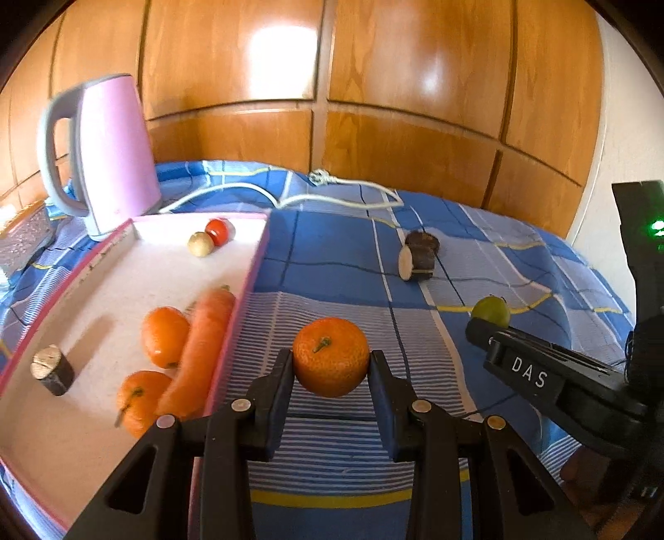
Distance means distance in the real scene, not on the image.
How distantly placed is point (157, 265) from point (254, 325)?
133 millimetres

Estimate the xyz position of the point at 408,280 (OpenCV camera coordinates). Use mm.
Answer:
(75, -8, 236)

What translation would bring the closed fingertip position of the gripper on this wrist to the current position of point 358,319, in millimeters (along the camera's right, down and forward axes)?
(23, -11, 63)

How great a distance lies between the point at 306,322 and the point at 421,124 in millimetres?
428

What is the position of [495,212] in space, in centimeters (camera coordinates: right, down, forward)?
(38.7, -17.8, 48.4)

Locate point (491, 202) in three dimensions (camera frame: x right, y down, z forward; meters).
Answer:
(0.368, -0.195, 0.471)

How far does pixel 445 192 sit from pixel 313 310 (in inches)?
16.92

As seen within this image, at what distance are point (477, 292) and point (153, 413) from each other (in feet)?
0.934

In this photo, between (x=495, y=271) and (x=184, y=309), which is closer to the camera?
(x=184, y=309)

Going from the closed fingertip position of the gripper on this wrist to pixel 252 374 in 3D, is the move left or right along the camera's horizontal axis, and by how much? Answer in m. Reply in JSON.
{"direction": "left", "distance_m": 0.047}

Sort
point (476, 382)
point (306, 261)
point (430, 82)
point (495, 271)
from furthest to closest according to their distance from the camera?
point (430, 82) > point (495, 271) > point (306, 261) > point (476, 382)

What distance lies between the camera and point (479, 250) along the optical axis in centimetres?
31.2

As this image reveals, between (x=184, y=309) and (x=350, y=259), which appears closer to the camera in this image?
(x=184, y=309)

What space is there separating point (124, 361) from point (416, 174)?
1.708ft

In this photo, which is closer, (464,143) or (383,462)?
(383,462)

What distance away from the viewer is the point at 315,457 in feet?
0.356

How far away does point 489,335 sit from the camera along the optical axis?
0.446 ft

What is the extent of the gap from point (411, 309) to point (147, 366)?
0.207m

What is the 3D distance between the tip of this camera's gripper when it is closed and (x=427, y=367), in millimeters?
77

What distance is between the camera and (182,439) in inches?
2.39

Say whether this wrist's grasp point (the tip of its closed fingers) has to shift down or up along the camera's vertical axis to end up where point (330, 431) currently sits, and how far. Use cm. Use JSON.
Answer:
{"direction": "down", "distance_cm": 4.1}

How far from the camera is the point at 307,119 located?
0.379 m

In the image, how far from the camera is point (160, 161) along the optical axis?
399 millimetres

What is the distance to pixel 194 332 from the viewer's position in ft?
0.408

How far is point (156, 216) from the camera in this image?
0.241 m

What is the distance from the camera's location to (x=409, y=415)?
0.073 meters

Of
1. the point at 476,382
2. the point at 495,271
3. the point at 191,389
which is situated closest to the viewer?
the point at 191,389
